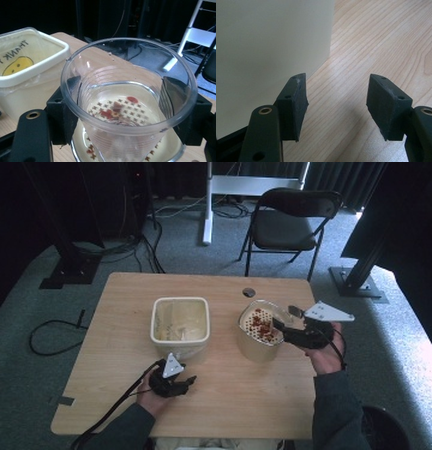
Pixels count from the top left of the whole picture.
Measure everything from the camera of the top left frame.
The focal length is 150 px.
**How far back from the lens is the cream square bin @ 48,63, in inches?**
10.5 in or so.

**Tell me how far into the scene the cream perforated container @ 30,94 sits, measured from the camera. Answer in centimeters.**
It's 26.8 cm away.

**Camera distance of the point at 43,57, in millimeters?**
Estimated at 394 mm.

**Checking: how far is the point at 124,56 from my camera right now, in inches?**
Roughly 5.7 in.

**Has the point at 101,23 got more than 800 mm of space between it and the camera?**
yes

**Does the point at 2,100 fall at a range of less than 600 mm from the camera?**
yes

